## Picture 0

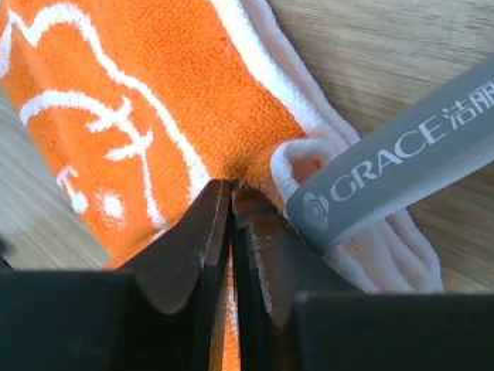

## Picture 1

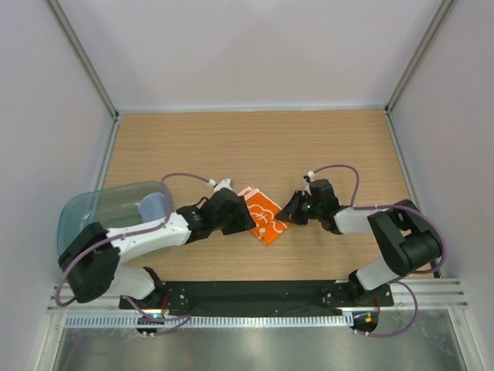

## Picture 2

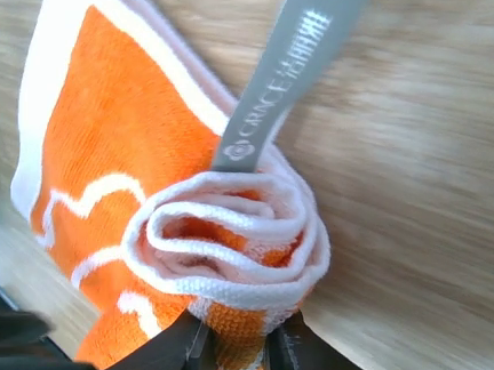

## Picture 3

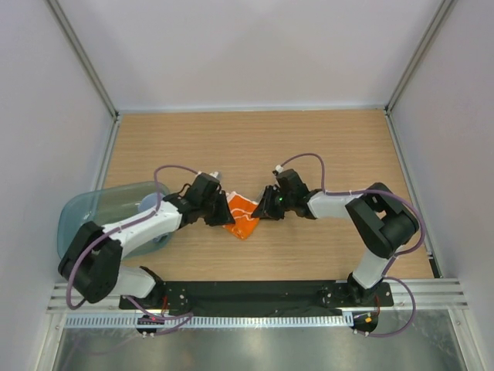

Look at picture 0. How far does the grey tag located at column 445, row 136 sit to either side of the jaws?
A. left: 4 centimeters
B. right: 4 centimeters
B
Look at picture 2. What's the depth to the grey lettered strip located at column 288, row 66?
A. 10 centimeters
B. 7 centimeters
A
